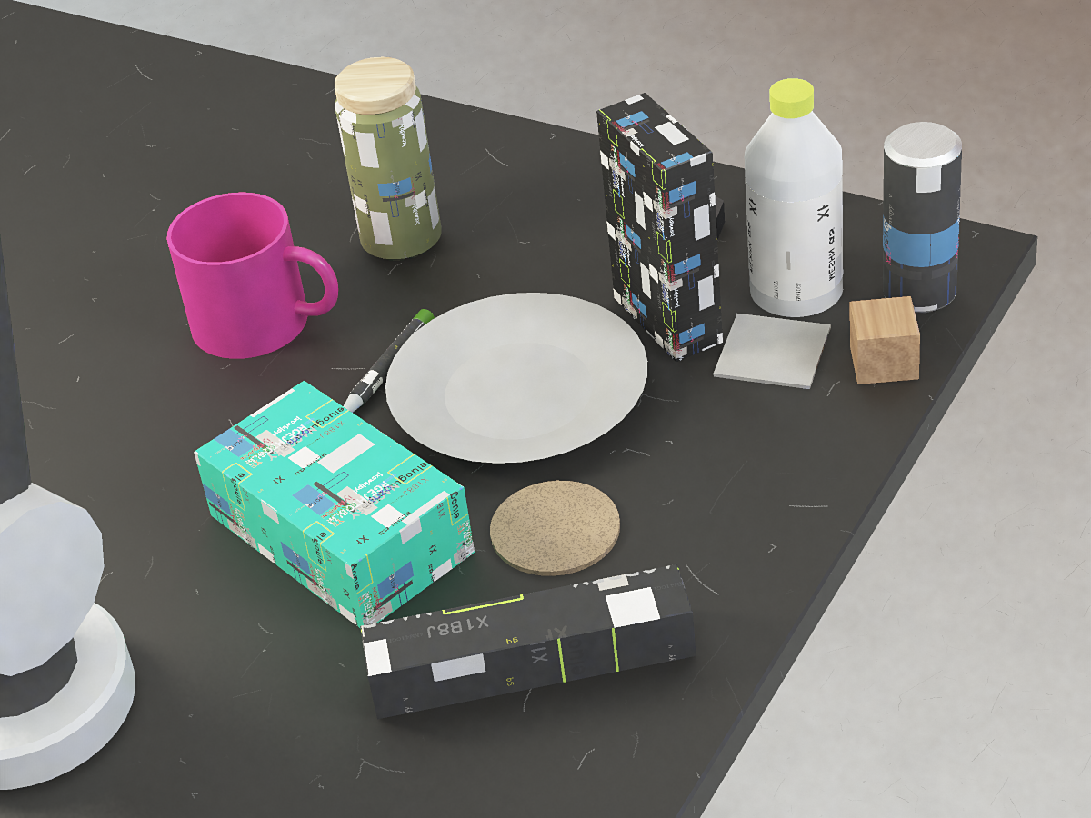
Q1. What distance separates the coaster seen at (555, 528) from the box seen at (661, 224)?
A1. 0.22 meters

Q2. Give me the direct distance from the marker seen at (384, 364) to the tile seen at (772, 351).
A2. approx 0.28 meters

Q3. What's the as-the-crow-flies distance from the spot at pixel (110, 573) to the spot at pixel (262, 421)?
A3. About 0.14 meters.

